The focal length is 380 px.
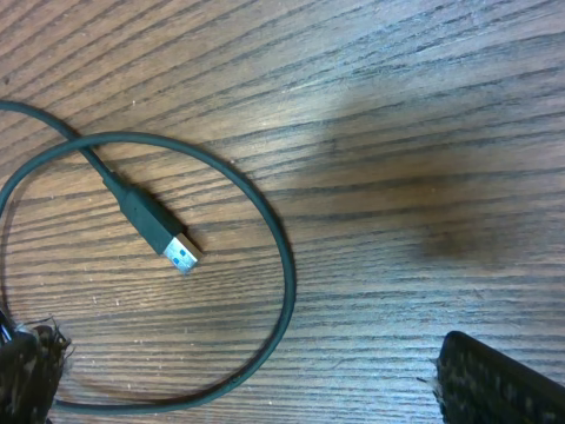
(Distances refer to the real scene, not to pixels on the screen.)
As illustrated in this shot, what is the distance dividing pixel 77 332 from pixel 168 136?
0.360 ft

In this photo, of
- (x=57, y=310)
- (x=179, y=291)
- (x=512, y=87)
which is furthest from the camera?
(x=57, y=310)

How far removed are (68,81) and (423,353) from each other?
0.563 feet

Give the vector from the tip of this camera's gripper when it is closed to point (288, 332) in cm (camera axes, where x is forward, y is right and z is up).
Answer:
(5.3, 0.9, -1.2)

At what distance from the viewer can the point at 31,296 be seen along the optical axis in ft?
0.595

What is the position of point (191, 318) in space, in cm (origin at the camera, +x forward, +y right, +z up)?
(15.8, -3.8, -4.5)

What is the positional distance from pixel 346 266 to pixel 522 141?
65 millimetres

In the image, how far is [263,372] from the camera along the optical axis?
0.154 metres

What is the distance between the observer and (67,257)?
0.170 metres

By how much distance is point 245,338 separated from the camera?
0.501 feet

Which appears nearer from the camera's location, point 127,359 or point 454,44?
point 454,44

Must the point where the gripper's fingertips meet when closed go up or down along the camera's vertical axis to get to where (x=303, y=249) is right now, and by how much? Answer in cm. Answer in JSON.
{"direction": "up", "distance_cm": 2.1}

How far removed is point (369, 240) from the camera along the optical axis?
132 millimetres

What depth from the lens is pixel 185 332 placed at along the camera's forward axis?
0.160 metres

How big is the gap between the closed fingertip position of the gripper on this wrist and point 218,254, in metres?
0.059

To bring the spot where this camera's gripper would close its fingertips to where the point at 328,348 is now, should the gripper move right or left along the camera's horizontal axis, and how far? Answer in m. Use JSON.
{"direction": "right", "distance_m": 0.024}

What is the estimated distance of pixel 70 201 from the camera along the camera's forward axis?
0.534ft

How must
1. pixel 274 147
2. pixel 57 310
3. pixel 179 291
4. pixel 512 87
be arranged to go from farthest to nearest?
1. pixel 57 310
2. pixel 179 291
3. pixel 274 147
4. pixel 512 87

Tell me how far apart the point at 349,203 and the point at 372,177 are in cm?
1.2

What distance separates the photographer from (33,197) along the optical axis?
168mm

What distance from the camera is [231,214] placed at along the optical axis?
0.470 feet

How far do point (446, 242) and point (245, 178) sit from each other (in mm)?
71

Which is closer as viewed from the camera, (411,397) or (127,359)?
(411,397)

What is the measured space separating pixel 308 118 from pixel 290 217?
35 millimetres

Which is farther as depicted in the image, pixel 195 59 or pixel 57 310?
pixel 57 310

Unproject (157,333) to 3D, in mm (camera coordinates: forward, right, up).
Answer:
(165, -55, -54)

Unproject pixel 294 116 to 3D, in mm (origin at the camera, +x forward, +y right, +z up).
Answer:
(130, 4, 32)
